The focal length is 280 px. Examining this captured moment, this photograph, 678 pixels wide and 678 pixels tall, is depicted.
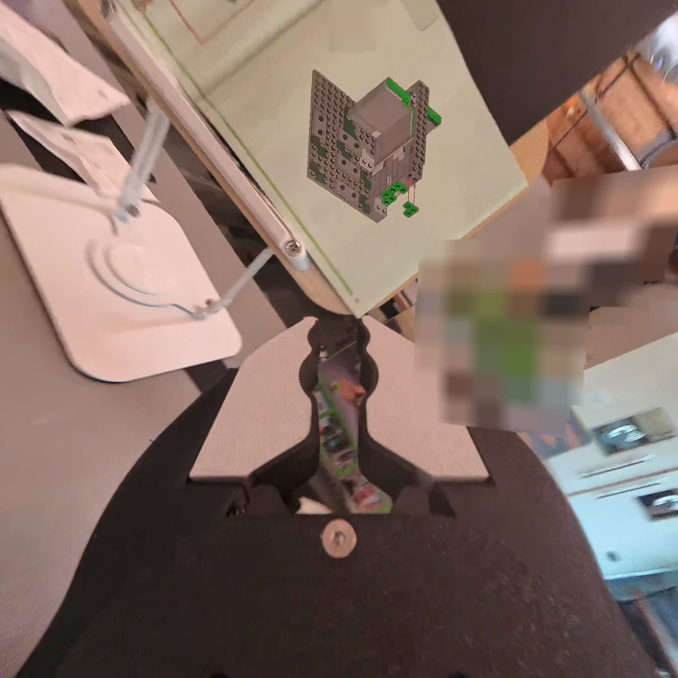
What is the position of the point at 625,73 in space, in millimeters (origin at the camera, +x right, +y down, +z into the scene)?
(2841, -2634, 2824)

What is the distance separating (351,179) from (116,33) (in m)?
0.176

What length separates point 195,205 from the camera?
44.5cm

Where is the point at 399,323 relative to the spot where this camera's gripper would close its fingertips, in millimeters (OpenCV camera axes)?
(66, -8, 166)

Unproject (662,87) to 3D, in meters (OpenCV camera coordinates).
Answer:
(2.871, -2.234, 2.526)

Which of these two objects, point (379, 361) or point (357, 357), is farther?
point (357, 357)

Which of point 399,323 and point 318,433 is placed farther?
point 399,323

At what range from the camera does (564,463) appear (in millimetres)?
4126

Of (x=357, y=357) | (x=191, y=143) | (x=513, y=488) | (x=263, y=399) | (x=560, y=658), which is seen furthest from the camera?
(x=357, y=357)

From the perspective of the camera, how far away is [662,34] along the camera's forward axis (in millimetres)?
1817

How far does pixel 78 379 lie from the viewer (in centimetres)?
21.3

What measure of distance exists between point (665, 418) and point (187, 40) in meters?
5.543

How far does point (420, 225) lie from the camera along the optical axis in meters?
0.223

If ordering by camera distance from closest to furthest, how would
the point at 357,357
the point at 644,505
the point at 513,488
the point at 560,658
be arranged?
1. the point at 560,658
2. the point at 513,488
3. the point at 357,357
4. the point at 644,505

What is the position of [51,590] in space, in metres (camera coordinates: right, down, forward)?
(-0.157, 0.137, 0.155)

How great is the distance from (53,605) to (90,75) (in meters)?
0.592

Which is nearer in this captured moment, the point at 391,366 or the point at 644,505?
the point at 391,366

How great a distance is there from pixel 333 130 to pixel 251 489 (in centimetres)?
23.3

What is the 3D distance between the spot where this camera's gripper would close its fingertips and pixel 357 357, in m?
0.191

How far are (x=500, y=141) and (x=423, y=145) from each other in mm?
62

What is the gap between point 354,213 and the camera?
0.708 ft

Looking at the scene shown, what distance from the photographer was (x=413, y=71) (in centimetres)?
20.6

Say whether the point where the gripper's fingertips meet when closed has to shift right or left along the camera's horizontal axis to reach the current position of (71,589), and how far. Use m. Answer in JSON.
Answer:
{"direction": "left", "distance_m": 0.044}

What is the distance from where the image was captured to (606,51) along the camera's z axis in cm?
21.6

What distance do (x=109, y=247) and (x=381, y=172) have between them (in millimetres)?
270

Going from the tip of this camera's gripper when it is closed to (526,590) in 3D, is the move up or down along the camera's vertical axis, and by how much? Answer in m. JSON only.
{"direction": "down", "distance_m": 0.047}

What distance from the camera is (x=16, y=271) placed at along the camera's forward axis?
21.9cm
